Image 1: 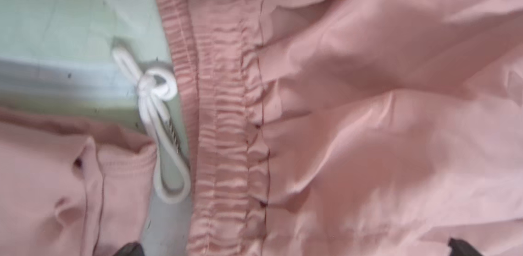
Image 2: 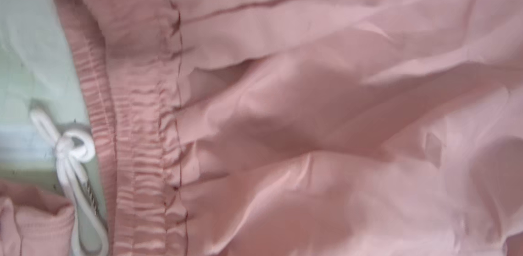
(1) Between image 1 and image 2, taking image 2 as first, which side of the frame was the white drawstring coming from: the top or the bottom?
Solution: The bottom.
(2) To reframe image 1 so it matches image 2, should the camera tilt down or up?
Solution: Up.
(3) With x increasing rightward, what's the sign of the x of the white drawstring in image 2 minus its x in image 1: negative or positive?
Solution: Negative.
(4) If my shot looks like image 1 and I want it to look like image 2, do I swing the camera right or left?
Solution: Right.
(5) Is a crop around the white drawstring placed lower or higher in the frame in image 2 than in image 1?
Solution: Lower.
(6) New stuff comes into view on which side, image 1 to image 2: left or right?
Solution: Right.
